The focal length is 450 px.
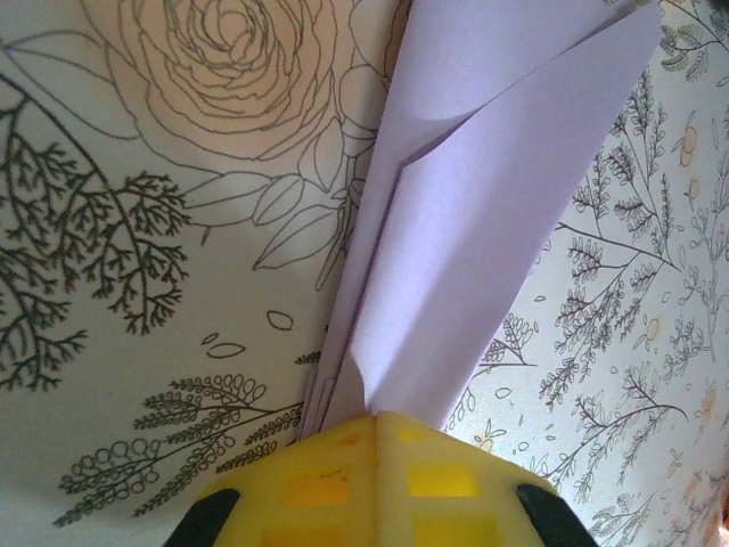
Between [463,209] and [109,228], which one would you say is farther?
[463,209]

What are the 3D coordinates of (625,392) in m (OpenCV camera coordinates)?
(0.096, 0.044, 0.164)

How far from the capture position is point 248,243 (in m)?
0.072

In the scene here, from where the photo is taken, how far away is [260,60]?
6.8 centimetres

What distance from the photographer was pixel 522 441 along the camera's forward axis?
0.425 ft

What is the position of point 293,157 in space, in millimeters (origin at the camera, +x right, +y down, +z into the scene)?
(-12, -19, 74)

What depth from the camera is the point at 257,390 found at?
78mm

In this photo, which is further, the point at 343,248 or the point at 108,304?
the point at 343,248

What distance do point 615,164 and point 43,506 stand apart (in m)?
0.153

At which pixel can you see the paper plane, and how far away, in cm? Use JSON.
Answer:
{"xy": [478, 228], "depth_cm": 10.0}

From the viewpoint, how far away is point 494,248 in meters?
0.105

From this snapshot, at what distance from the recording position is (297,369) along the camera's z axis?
82 millimetres

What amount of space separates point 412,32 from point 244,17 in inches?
1.22

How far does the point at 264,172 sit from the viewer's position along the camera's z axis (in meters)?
0.071

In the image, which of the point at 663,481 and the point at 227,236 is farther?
the point at 663,481

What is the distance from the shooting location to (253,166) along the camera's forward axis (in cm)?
7.0

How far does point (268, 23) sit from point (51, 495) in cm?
7.6

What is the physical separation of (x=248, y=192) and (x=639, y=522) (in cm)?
22.7
